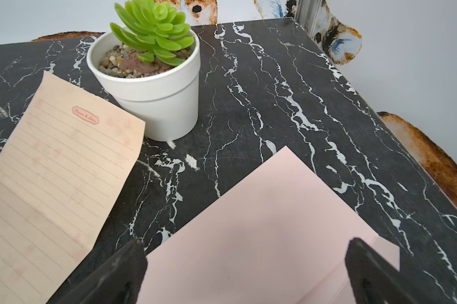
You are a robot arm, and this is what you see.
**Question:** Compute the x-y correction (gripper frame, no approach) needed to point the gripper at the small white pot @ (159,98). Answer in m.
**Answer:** 0.072 meters left, 0.034 meters up

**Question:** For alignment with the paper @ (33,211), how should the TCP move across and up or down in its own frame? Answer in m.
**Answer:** 0.182 meters left, 0.048 meters down

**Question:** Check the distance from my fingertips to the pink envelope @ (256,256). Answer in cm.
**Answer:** 8.1 centimeters

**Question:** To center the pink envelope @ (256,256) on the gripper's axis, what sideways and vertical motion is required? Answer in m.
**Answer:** 0.007 meters right, 0.068 meters down

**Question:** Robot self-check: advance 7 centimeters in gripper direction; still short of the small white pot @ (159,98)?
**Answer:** Yep

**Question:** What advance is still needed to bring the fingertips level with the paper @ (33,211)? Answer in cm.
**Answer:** 6.5 centimeters

